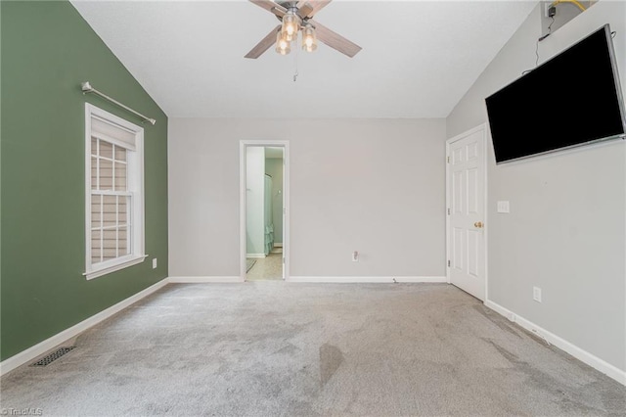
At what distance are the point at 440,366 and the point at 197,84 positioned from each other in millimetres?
3854

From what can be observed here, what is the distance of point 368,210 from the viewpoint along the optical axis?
4039 millimetres

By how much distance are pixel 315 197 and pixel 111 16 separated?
2927 millimetres

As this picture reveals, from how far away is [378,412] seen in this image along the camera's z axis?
1505 millimetres

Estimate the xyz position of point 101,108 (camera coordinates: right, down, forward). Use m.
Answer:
(-2.12, -1.00, 2.72)

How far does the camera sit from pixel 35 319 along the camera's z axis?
6.78 feet

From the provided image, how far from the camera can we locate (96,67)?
2662mm

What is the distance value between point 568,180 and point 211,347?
3146mm

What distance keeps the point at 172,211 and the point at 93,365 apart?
2381mm

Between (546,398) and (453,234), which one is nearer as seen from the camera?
(546,398)

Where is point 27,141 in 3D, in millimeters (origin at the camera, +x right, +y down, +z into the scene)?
(-2117, -497, 2014)

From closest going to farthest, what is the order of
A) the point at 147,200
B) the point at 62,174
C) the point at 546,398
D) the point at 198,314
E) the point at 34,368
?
1. the point at 546,398
2. the point at 34,368
3. the point at 62,174
4. the point at 198,314
5. the point at 147,200

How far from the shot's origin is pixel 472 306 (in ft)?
10.1

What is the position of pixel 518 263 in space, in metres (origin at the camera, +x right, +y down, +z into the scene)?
(2.03, 0.55, 2.68)

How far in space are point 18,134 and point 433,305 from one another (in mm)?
4037

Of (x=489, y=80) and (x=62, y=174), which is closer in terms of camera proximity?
(x=62, y=174)

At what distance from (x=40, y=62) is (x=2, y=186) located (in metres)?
1.03

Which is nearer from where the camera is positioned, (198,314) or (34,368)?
(34,368)

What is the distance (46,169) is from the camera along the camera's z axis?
2.15m

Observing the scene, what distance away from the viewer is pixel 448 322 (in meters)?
2.68

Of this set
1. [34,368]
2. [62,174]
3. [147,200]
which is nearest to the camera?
[34,368]

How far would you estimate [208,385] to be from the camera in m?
1.74

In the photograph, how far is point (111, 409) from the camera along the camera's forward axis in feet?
5.02
